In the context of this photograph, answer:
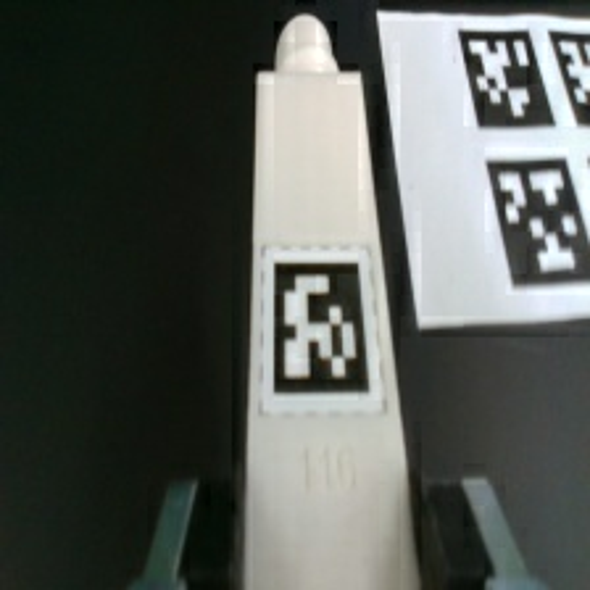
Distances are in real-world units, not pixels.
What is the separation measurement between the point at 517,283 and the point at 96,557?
0.209 m

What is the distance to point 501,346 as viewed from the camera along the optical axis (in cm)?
20.4

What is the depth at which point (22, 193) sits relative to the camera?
21.3 cm

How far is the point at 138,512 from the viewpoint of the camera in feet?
0.559

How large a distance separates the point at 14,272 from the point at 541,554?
0.816 feet

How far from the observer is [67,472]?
0.568 ft

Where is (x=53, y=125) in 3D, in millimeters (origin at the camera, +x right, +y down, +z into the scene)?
(-134, -51, 227)

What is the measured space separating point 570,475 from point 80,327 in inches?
8.90

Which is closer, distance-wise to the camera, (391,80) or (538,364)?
(538,364)

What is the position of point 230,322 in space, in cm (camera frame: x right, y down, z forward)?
(-3.3, 0.9, 19.9)

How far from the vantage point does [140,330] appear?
0.638ft

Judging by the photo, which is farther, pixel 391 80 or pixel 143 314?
pixel 391 80

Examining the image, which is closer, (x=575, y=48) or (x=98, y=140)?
(x=98, y=140)

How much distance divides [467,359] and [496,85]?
11.4 cm

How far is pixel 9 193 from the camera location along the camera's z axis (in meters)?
0.212

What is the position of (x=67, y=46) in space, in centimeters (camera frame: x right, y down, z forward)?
(-13.6, -8.1, 24.6)

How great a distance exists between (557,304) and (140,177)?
219mm

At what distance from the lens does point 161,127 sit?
23.1 cm

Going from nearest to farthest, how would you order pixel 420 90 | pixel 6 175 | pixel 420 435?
1. pixel 420 435
2. pixel 6 175
3. pixel 420 90

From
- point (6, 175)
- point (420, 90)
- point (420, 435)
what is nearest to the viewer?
point (420, 435)

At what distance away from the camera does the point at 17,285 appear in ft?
0.647

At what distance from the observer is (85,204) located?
0.700 ft

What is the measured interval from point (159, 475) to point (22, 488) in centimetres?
5.5
